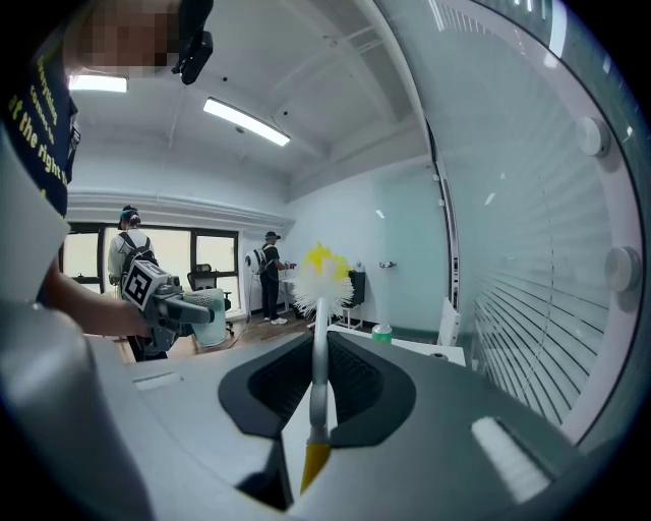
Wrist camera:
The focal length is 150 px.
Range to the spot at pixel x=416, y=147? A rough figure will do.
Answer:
About 6 ft from the camera.
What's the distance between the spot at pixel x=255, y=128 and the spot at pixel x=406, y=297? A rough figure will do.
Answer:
I'd say 10 ft.
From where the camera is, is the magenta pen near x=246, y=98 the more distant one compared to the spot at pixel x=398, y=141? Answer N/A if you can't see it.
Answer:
N/A
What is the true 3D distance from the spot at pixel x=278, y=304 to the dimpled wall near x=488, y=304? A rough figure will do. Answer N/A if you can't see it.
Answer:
N/A
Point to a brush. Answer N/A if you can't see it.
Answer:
x=320, y=335
